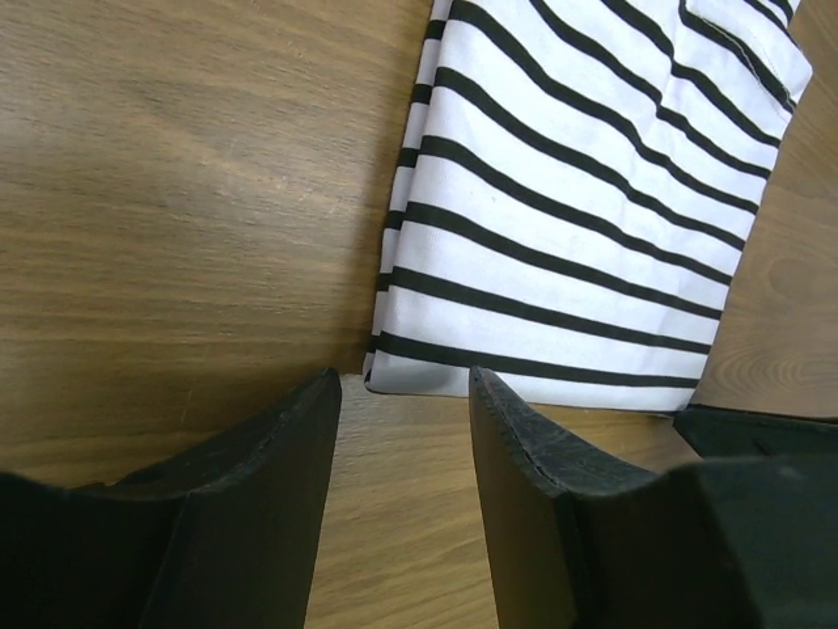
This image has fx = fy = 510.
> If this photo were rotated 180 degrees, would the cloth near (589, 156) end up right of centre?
No.
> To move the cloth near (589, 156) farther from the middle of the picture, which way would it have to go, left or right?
Right.
